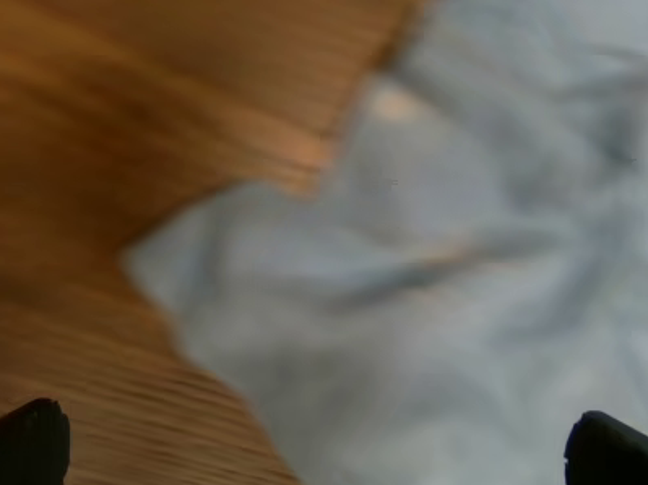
> How far into the scene is the surface at [210, 437], counting from the camera?
0.159 m
> The surface at [161, 414]: more than 0.4 m from the lens or not?
no
> Depth to the surface at [221, 85], please.
0.149 m
> what's the gap in depth from the surface at [5, 318] to the surface at [421, 467]
0.032 m
